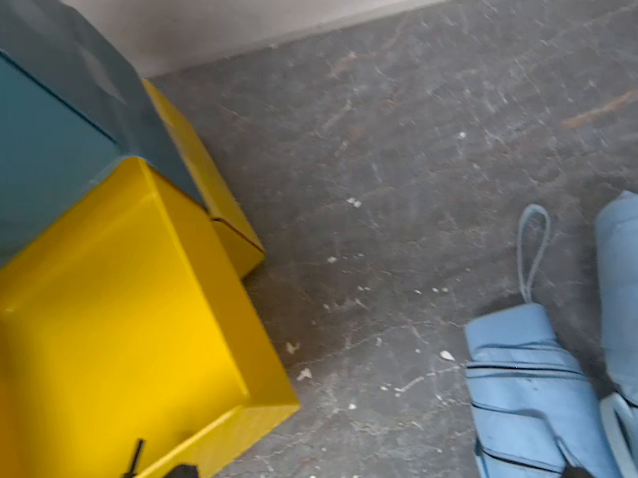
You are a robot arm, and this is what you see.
Need depth of the surface at <400, 176> from the camera. Reply in plain English.
The depth is 35.2 centimeters.
What's the as-the-crow-flies distance from the surface at <400, 176> to the surface at <203, 44>? Reply in plain English.
~35.7 centimeters
need distance the surface at <51, 89> to the surface at <428, 137>
Reply in plain English.
About 26.6 centimeters.
Depth to the surface at <330, 280>, please. Reply in plain English.
34.1 centimeters, roughly.
please estimate depth for the surface at <240, 258>
Reply in plain English.
Maybe 34.7 centimeters.
What's the distance to the surface at <203, 44> from the camera position? Reply in plain English.
The depth is 56.5 centimeters.
